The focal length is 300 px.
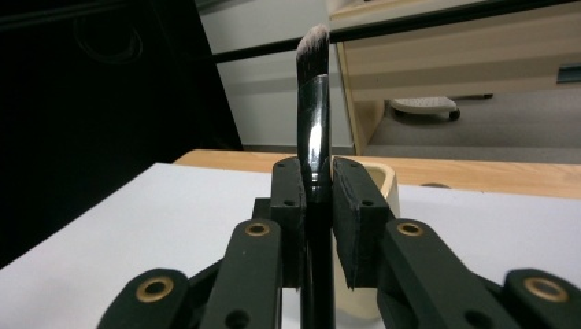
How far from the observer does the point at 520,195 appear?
12.58 inches

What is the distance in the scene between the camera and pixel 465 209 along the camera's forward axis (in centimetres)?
32.2

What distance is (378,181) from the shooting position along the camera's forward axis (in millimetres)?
240

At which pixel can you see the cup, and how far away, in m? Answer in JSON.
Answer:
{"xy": [385, 180], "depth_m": 0.223}

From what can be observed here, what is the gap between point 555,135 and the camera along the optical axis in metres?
1.424

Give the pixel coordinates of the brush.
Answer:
(313, 88)

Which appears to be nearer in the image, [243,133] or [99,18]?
[99,18]

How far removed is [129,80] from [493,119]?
1910mm

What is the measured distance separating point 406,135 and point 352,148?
1.236 ft

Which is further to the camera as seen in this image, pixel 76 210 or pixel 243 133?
pixel 243 133

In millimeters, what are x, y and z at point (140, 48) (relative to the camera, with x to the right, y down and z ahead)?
(-702, -543, 1391)

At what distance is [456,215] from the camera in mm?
318

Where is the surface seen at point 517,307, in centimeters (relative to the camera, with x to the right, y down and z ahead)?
(3.9, 2.5, 5.1)

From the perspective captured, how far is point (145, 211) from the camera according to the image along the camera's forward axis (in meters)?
0.488

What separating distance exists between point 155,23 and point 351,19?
2.840ft

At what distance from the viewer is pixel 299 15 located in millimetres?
1331

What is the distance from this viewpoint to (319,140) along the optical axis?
0.319 feet

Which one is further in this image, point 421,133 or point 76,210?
point 421,133

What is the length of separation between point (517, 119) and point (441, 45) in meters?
0.791
